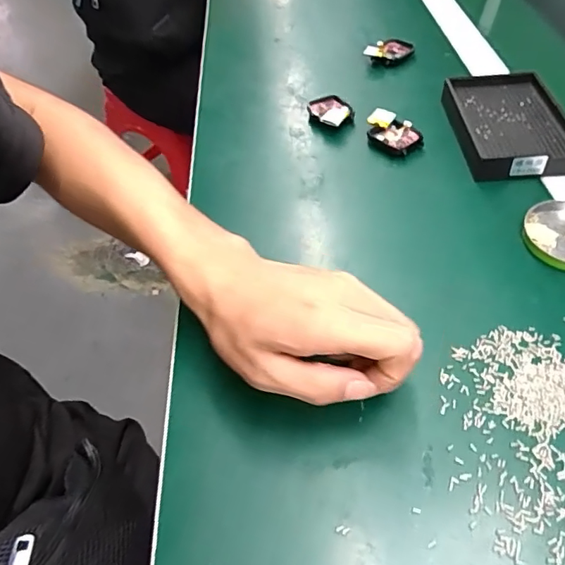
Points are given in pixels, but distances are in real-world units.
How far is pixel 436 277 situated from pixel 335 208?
0.106 metres

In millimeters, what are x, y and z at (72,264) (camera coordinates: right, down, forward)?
(-595, -51, 1424)

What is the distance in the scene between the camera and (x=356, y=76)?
55.0 cm

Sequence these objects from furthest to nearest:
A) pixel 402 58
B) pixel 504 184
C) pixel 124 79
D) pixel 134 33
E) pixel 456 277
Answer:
pixel 124 79 > pixel 134 33 > pixel 402 58 > pixel 504 184 > pixel 456 277

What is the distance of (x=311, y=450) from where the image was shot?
0.910 ft

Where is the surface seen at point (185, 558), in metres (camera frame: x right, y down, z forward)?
(-0.049, 0.139, 0.254)

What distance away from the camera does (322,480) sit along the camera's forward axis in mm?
266

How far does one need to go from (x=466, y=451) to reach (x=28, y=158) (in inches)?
12.54

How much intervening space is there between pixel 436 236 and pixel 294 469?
0.208 m

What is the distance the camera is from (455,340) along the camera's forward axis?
1.024 ft

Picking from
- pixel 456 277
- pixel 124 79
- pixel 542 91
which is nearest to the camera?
pixel 456 277

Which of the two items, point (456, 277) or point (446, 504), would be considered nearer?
point (446, 504)

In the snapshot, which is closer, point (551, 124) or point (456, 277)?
point (456, 277)

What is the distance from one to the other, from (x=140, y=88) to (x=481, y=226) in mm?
828

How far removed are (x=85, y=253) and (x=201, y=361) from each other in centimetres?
124.6

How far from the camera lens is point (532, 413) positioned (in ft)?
0.913

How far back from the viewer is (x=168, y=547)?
258 millimetres

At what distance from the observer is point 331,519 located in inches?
9.97

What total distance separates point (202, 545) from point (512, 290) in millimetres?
251

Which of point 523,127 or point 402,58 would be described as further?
point 402,58

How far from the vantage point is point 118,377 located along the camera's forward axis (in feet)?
3.668

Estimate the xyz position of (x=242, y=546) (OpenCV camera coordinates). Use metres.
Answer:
(-0.020, 0.132, 0.251)

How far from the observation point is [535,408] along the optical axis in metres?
0.280
